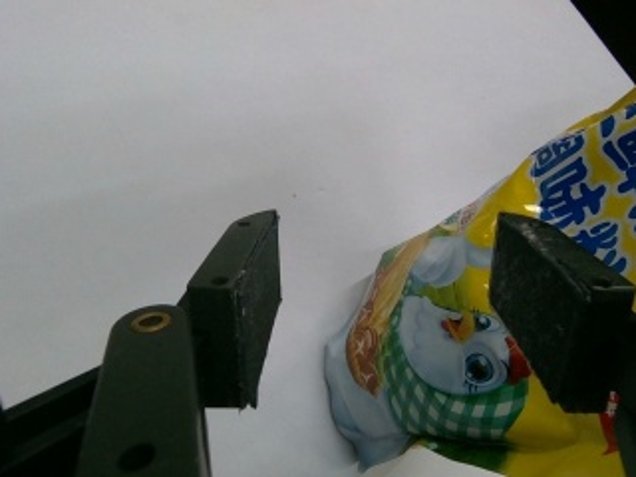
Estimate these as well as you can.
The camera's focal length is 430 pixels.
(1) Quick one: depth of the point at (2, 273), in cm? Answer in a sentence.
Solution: The camera sees the point at (2, 273) at a depth of 16.9 centimetres.
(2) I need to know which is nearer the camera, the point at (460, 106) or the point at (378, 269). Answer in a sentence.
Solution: For the point at (460, 106) versus the point at (378, 269), closer to the camera is the point at (378, 269).
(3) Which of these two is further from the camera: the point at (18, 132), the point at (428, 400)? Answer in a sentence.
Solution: Between the point at (18, 132) and the point at (428, 400), the greater distance from the camera belongs to the point at (18, 132).
